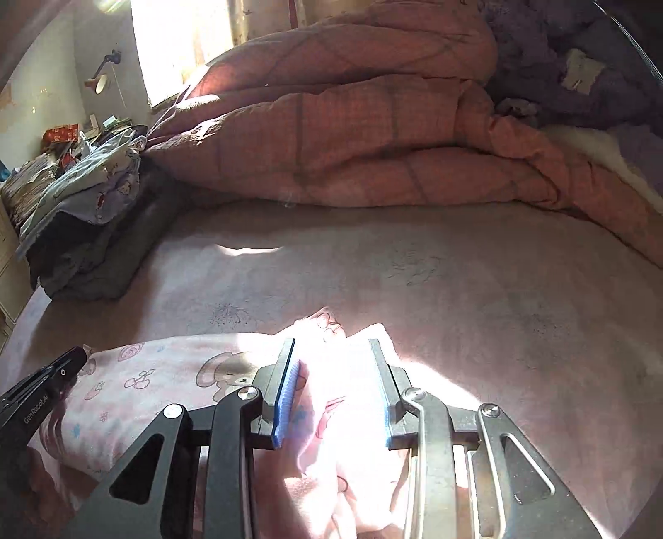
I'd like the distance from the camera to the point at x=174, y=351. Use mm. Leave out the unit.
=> 133
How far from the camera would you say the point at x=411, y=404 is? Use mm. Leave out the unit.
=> 73
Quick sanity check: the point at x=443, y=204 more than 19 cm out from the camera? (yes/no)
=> Yes.
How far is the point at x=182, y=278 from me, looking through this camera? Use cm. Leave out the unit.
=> 23.2
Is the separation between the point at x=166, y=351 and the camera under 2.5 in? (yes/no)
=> No.
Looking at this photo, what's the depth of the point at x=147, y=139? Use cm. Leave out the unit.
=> 32.8
